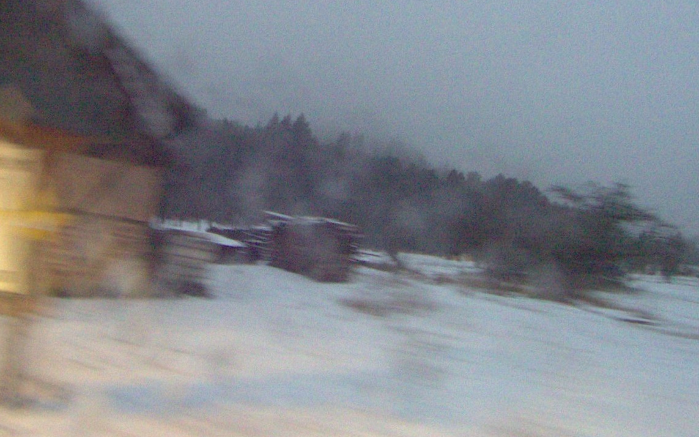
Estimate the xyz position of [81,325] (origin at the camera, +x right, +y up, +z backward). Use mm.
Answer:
(-3841, -1452, -8121)

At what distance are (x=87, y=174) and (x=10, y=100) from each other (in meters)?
7.34

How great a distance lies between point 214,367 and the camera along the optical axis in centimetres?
628

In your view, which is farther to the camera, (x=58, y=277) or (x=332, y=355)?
(x=58, y=277)

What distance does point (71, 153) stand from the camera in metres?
5.16

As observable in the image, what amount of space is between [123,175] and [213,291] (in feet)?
16.2

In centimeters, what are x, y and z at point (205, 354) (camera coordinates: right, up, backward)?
(-167, -151, -675)

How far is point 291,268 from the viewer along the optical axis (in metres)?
22.6

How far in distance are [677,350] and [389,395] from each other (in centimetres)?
526

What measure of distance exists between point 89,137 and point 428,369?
400cm

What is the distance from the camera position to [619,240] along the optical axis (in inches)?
1421

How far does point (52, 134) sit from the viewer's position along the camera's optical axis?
16.3 ft

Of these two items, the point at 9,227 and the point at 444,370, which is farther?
the point at 444,370

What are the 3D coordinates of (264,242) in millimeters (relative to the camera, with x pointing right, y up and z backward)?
(-4088, -1126, -28578)

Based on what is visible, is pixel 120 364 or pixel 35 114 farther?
pixel 120 364

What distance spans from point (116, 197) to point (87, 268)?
151cm

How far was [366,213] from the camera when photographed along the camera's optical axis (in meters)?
19.3

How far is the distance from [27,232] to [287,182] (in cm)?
5139

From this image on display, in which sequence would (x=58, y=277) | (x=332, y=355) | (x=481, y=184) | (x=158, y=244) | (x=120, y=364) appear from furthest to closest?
(x=481, y=184)
(x=158, y=244)
(x=58, y=277)
(x=332, y=355)
(x=120, y=364)

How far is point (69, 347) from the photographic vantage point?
6739 mm

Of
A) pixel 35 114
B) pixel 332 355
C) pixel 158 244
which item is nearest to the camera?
pixel 35 114

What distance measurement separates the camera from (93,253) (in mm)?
11604

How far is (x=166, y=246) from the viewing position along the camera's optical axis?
1238 centimetres
